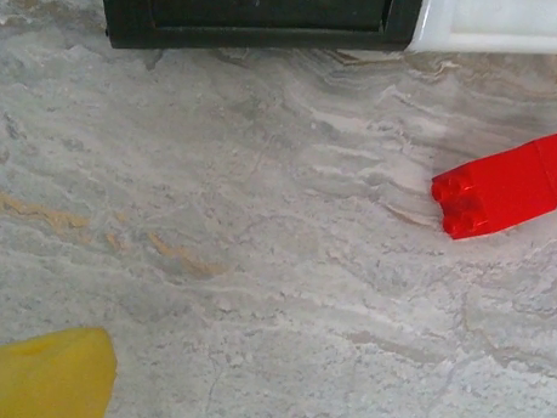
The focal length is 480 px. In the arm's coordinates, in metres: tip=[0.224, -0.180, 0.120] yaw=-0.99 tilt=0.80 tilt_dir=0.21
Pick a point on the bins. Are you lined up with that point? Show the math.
Bins: at (266, 6)
Where the gripper would land if lowered vertically: (256, 333)
Gap right in the image ≈ -0.009 m, ignoring height (the point only appears right of the landing spot because of the viewpoint)
Gap up in the image ≈ 0.119 m
Image right, in the arm's axes = (cos(yaw), sin(yaw)) = (cos(-0.99), sin(-0.99)) = (0.549, -0.836)
Image up, in the arm's axes = (-sin(yaw), cos(yaw)) = (0.836, 0.549)
Move = gap right × image right + gap up × image up = -0.009 × (0.549, -0.836) + 0.119 × (0.836, 0.549) = (0.095, 0.073) m
Goal = tip + move = (0.224, -0.180) + (0.095, 0.073) = (0.319, -0.107) m
Length of the move = √(0.095² + 0.073²) = 0.120 m
Lined up (within 0.02 m)? 0.120 ≥ 0.02, so no
